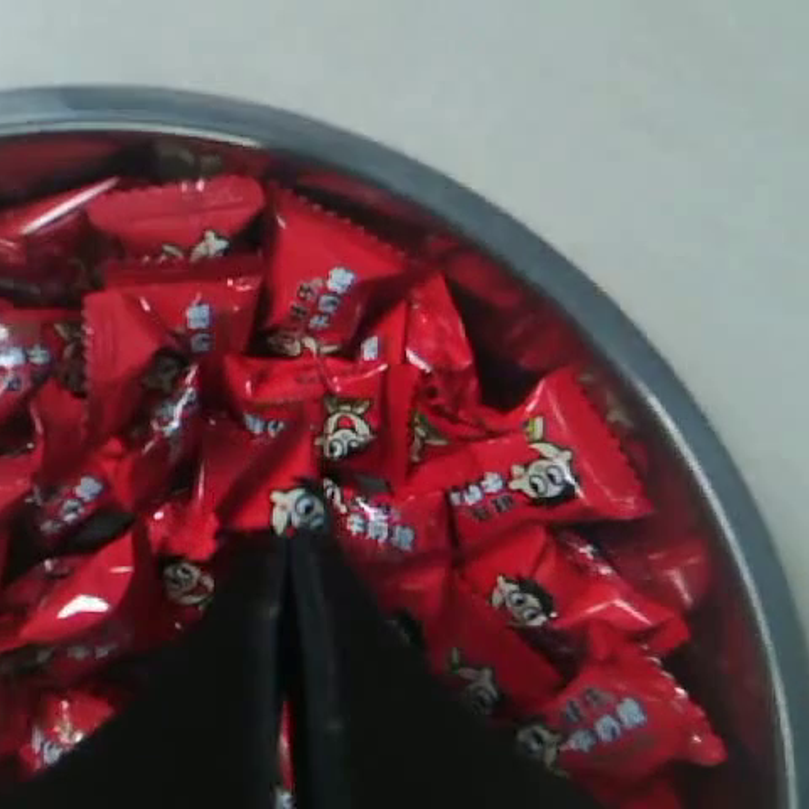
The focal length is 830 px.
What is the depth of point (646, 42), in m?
0.193
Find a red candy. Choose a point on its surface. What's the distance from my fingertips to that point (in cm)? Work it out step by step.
Where the fingertips would meet: at (290, 590), depth ≈ 12.0 cm
Red candy: at (189, 219), depth ≈ 14.6 cm
Forward = object depth - fingertip depth = 14.6 - 12.0 = 2.6 cm
Right of the fingertips ≈ -1.8 cm
Down from the fingertips ≈ -5.8 cm
Distance = sqrt(forward^2 + right^2 + down^2) = sqrt(2.6^2 + (-1.8)^2 + (-5.8)^2) = 6.6 cm
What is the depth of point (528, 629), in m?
0.156
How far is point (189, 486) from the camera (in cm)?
15.8
